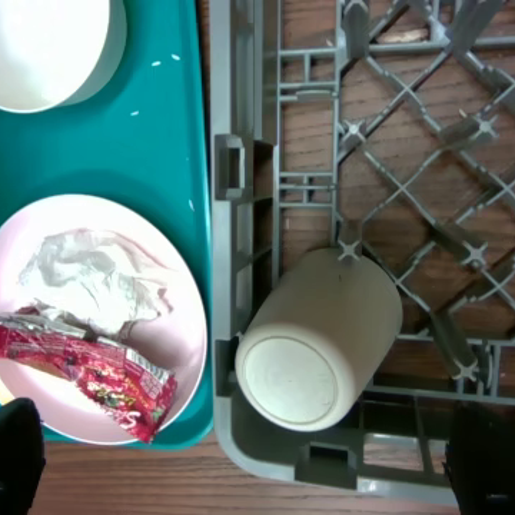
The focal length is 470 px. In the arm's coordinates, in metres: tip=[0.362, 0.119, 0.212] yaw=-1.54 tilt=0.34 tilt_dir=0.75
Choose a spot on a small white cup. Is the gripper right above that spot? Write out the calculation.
Small white cup: pixel (325, 326)
Where the gripper would land: (312, 270)
Gap right in the picture ≈ 0.011 m
Gap up in the picture ≈ -0.015 m
Picture right, in the arm's axes = (cos(yaw), sin(yaw)) = (cos(-1.54), sin(-1.54)) = (0.031, -1.000)
Picture up, in the arm's axes = (-sin(yaw), cos(yaw)) = (1.000, 0.031)
Move = gap right · picture right + gap up · picture up = 0.011 · (0.031, -1.000) + (-0.015) · (1.000, 0.031) = (-0.015, -0.011) m
Target = tip + move = (0.362, 0.119) + (-0.015, -0.011) = (0.347, 0.108) m
Length of the move = √((-0.015)² + (-0.011)²) = 0.019 m
Lined up (within 0.02 m)? 0.019 < 0.02, so yes
